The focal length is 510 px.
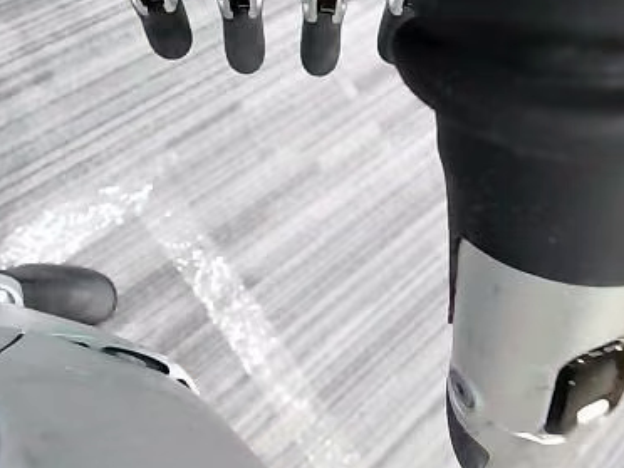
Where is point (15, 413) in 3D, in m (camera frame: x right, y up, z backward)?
(-0.087, -0.052, -0.150)

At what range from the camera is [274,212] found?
0.626 m

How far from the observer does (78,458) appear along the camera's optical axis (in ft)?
0.448

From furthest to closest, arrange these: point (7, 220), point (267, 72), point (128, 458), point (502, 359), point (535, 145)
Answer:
point (267, 72) > point (7, 220) > point (128, 458) > point (502, 359) > point (535, 145)

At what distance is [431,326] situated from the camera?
71.5 cm

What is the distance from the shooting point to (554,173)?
0.062m

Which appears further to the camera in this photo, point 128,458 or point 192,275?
point 192,275

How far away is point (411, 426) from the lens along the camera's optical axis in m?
0.698

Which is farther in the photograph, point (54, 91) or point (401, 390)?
point (401, 390)

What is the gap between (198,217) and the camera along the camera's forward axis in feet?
1.938

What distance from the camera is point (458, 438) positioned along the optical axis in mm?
103

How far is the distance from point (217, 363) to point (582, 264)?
568 mm

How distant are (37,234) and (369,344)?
41.8 cm

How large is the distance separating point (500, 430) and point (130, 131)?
0.550m

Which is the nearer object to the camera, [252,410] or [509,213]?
[509,213]

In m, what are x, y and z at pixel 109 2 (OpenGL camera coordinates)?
(-0.234, 0.267, -0.557)

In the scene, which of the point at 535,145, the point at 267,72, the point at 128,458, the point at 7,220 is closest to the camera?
the point at 535,145

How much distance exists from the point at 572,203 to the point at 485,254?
1.5 cm

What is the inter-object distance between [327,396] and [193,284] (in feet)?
0.728

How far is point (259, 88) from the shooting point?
0.621 meters

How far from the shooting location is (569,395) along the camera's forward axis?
3.28 inches

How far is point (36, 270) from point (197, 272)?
0.167m

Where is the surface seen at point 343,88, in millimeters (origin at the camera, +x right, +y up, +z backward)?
(41, 196, -664)
